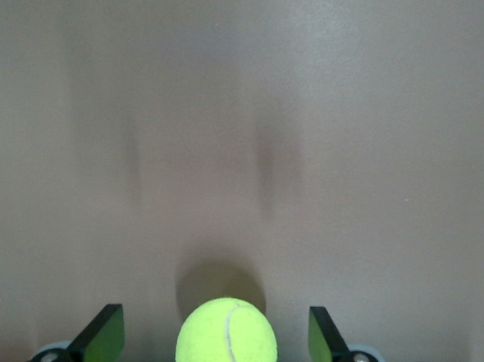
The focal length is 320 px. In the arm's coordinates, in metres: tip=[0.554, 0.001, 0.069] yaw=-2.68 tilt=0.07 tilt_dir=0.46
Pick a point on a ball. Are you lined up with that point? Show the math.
Ball: at (226, 346)
Going straight down, the gripper lands at: (231, 267)
Error right in the image: about 0.001 m
Error up in the image: about -0.026 m
Image right, in the arm's axes = (cos(yaw), sin(yaw)) = (cos(-2.68), sin(-2.68)) = (-0.895, -0.445)
Image up, in the arm's axes = (-sin(yaw), cos(yaw)) = (0.445, -0.895)
Move = error right * image right + error up * image up = 0.001 * (-0.895, -0.445) + (-0.026) * (0.445, -0.895) = (-0.012, 0.023) m
Target = tip + move = (0.554, 0.001) + (-0.012, 0.023) = (0.542, 0.024) m
Length of the move = sqrt((-0.012)^2 + 0.023^2) = 0.026 m
Lined up (within 0.02 m)? 0.026 >= 0.02, so no
